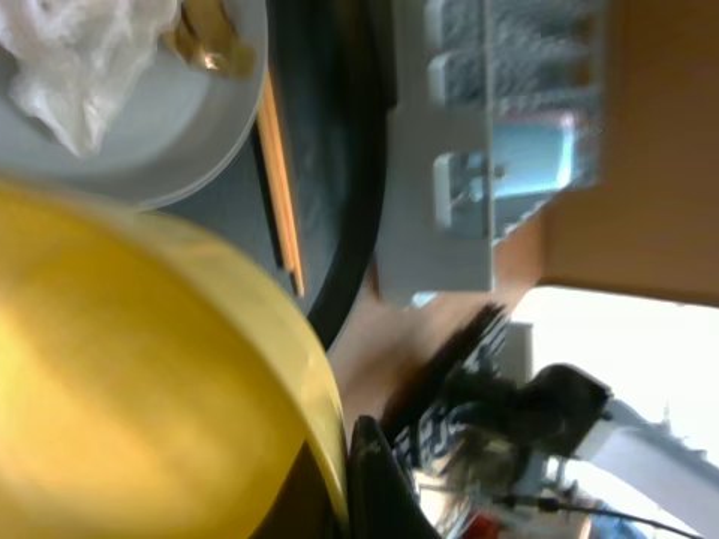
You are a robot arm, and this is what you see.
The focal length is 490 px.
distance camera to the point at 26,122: 0.185 m
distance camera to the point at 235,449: 0.124 m
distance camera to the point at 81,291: 0.115 m
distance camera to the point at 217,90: 0.259 m
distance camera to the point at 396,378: 0.488 m
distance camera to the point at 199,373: 0.121 m
